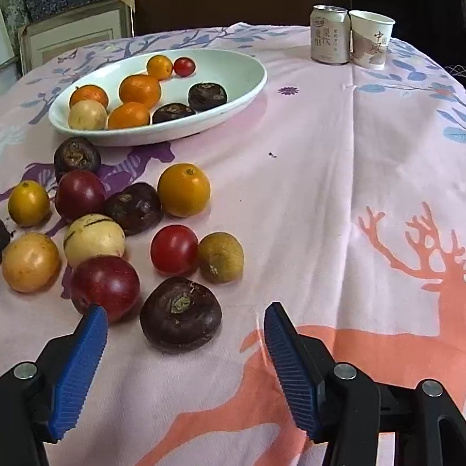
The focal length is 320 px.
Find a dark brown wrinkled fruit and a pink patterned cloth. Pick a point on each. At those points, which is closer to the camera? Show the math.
Dark brown wrinkled fruit: at (180, 315), depth ~ 15.4 cm
Pink patterned cloth: at (381, 208), depth ~ 20.1 cm
Comparison: 15.4 < 20.1
Closer to the camera: dark brown wrinkled fruit
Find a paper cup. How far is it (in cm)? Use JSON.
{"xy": [370, 28], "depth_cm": 33.5}
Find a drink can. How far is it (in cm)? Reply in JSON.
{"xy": [329, 21], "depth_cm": 36.1}
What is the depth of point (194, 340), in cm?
14.7
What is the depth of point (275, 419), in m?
0.124
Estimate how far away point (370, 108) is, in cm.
29.6
